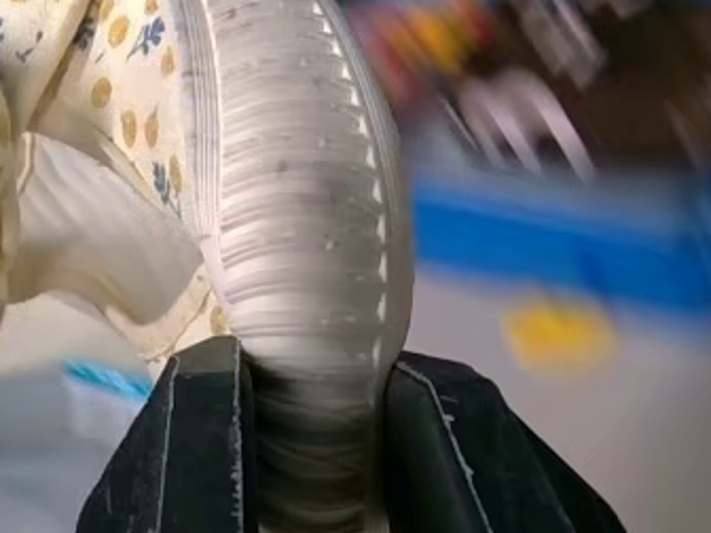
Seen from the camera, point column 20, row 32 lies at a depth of 5.7 in.
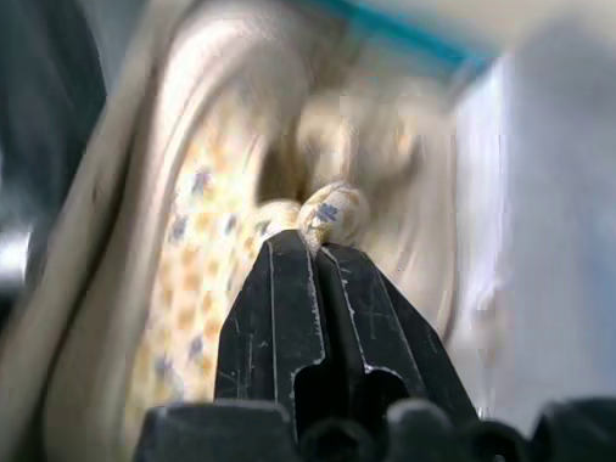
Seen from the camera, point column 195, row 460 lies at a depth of 2.1 in.
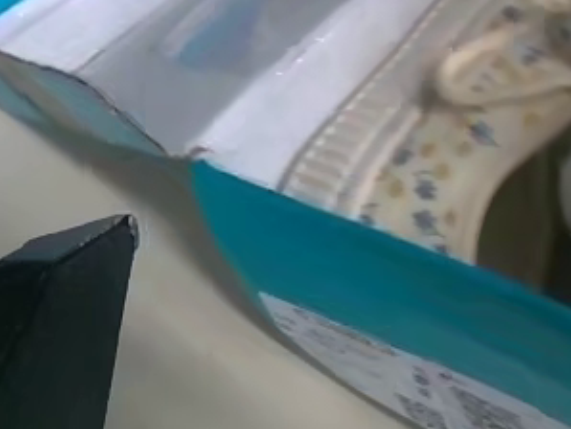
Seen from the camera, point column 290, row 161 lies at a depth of 8.2 in.
